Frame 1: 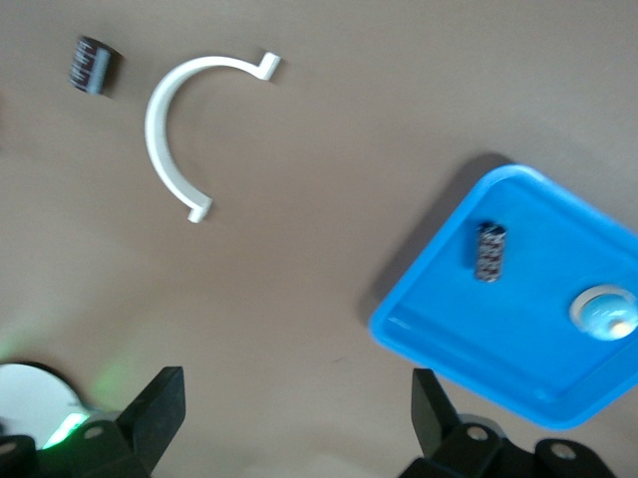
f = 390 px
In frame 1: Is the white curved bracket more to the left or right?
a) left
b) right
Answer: a
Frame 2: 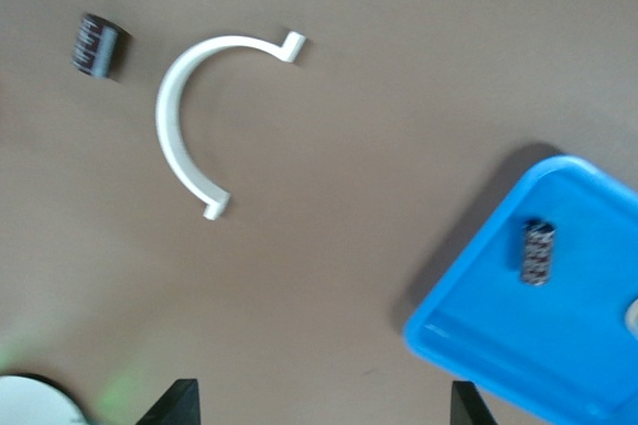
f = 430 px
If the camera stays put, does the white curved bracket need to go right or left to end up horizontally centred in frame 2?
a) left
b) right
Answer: b
